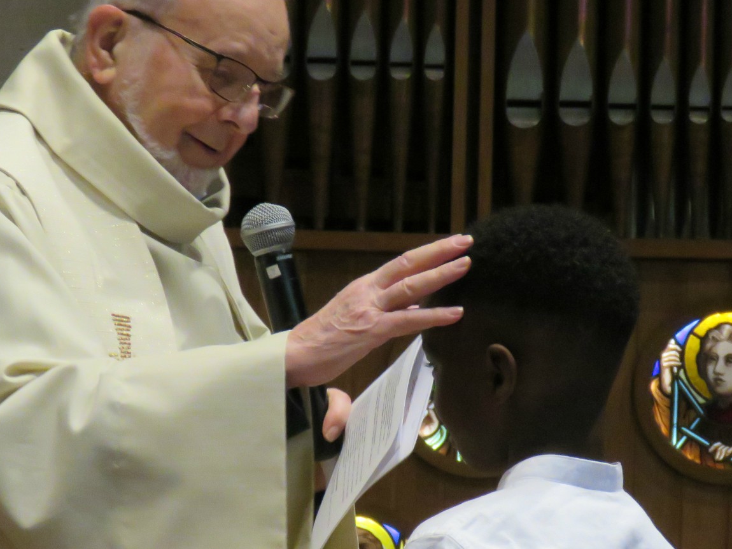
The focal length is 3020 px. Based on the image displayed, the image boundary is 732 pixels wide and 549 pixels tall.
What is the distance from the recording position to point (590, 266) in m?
2.98

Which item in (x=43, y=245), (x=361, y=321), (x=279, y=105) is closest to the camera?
(x=361, y=321)

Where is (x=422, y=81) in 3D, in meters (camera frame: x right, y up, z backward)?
(0.17, 0.58, -9.12)

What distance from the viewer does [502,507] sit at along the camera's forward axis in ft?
9.12

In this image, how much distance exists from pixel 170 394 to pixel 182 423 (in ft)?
0.13

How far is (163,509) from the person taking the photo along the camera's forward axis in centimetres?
335

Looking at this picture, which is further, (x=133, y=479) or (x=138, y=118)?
(x=138, y=118)

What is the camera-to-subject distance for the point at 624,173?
903 cm

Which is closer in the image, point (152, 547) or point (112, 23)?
point (152, 547)

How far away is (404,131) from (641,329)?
940 mm

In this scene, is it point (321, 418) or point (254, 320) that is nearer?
point (321, 418)

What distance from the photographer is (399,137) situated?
902 cm

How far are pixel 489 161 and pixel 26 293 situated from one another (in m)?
5.40

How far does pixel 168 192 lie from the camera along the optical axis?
172 inches

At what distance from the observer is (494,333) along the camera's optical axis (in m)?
3.00

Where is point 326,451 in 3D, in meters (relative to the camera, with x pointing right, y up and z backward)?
(-0.06, -0.25, -4.20)

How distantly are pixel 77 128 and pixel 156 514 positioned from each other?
1.05m

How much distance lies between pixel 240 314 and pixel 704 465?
175 inches

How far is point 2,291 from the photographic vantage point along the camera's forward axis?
11.7 ft

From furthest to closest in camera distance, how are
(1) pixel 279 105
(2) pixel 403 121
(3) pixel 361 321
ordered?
(2) pixel 403 121 → (1) pixel 279 105 → (3) pixel 361 321

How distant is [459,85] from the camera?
29.5ft

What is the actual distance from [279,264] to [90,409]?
0.71 metres

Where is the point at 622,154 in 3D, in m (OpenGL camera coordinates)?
(0.76, 0.36, -9.02)
